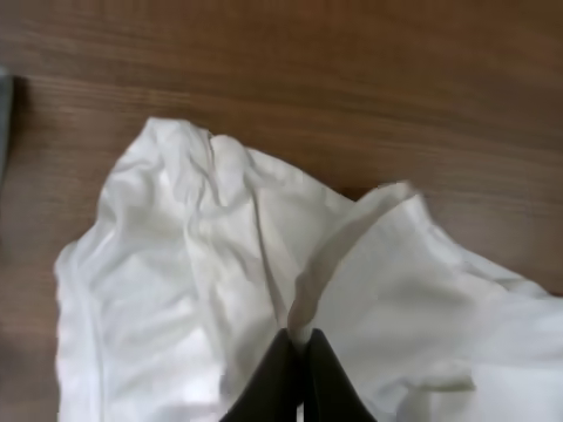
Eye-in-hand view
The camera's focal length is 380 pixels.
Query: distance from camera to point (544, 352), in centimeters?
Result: 27.6 cm
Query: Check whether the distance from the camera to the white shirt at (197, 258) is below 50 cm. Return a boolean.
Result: true
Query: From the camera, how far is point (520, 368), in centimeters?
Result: 27.2 cm
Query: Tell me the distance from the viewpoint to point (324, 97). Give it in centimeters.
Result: 23.5 cm
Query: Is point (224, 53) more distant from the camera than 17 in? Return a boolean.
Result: false
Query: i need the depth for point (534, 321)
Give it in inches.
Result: 10.6 in
